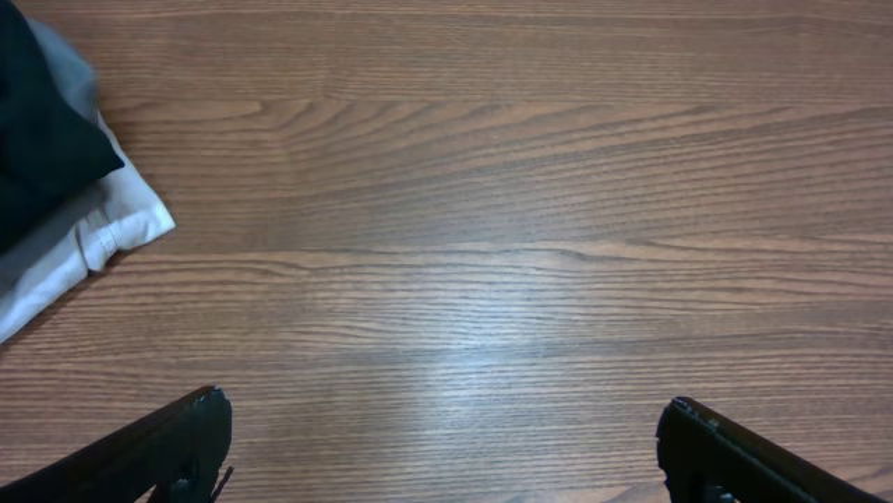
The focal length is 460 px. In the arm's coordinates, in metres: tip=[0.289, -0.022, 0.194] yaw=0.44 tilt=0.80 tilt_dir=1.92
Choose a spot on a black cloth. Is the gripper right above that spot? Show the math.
Black cloth: at (57, 152)
Where the gripper would land: (415, 412)
Error right in the picture ≈ -0.180 m
Error up in the picture ≈ 0.116 m
Picture right, in the arm's axes = (cos(yaw), sin(yaw)) = (cos(0.44), sin(0.44)) = (0.905, 0.426)
Picture up, in the arm's axes = (-sin(yaw), cos(yaw)) = (-0.426, 0.905)
Move = error right × picture right + error up × picture up = -0.180 × (0.905, 0.426) + 0.116 × (-0.426, 0.905) = (-0.212, 0.028) m
Target = tip + move = (0.289, -0.022) + (-0.212, 0.028) = (0.077, 0.006) m
Distance to move = √((-0.212)² + 0.028²) = 0.214 m
Lined up (within 0.02 m)? 0.214 ≥ 0.02, so no
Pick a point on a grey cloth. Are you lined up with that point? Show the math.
Grey cloth: at (70, 69)
Where the gripper would land: (415, 412)
Error right in the picture ≈ -0.211 m
Error up in the picture ≈ 0.186 m
Picture right, in the arm's axes = (cos(yaw), sin(yaw)) = (cos(0.44), sin(0.44)) = (0.905, 0.426)
Picture up, in the arm's axes = (-sin(yaw), cos(yaw)) = (-0.426, 0.905)
Move = error right × picture right + error up × picture up = -0.211 × (0.905, 0.426) + 0.186 × (-0.426, 0.905) = (-0.270, 0.078) m
Target = tip + move = (0.289, -0.022) + (-0.270, 0.078) = (0.019, 0.056) m
Distance to move = √((-0.270)² + 0.078²) = 0.281 m
Lined up (within 0.02 m)? 0.281 ≥ 0.02, so no
